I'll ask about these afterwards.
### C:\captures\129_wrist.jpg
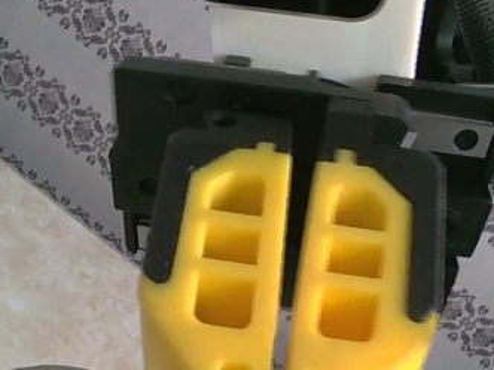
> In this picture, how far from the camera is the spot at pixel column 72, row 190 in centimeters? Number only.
85.1
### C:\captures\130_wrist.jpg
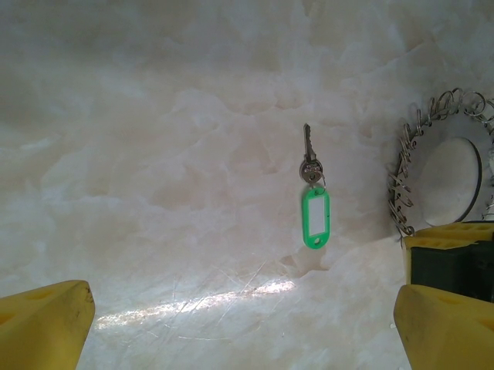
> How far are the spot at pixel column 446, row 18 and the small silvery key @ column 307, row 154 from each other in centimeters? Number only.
16.9
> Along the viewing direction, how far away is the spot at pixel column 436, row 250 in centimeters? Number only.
19.7
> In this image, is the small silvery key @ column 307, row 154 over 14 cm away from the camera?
yes
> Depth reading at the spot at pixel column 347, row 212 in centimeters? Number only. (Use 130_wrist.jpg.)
24.2
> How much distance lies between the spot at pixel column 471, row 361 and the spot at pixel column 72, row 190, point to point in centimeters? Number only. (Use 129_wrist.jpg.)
61.1
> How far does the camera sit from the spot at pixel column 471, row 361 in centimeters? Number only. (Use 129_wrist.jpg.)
77.4
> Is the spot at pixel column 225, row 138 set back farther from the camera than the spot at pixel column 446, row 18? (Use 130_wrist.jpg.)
no
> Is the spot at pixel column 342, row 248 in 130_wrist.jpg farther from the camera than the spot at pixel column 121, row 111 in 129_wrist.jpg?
yes
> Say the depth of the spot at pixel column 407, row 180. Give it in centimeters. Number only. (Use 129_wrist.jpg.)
12.1
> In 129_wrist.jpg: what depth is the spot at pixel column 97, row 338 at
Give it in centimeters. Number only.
63.2
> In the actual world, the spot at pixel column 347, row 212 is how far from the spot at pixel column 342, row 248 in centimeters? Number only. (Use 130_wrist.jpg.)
3.0
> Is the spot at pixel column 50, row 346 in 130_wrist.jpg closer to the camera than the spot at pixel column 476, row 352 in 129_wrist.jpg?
yes
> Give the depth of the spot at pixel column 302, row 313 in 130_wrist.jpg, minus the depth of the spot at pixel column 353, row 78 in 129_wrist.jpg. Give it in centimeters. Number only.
8.4
